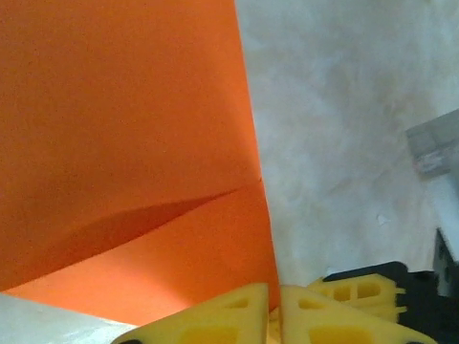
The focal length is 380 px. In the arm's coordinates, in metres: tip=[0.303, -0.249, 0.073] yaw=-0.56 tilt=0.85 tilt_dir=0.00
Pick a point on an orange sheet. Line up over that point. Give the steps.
Orange sheet: pixel (119, 205)
Where the gripper would land: (167, 257)
Gap right in the image ~ -0.016 m
Gap up in the image ~ 0.020 m
Image right, in the arm's axes = (cos(yaw), sin(yaw)) = (cos(-0.56), sin(-0.56)) = (0.847, -0.531)
Image up, in the arm's axes = (-sin(yaw), cos(yaw)) = (0.531, 0.847)
Move = gap right * image right + gap up * image up = -0.016 * (0.847, -0.531) + 0.020 * (0.531, 0.847) = (-0.003, 0.025) m
New position = tip + move = (0.303, -0.249) + (-0.003, 0.025) = (0.300, -0.224) m
Distance to move = sqrt((-0.003)**2 + 0.025**2) = 0.025 m
Lined up to begin with (within 0.02 m)? 0.025 >= 0.02, so no
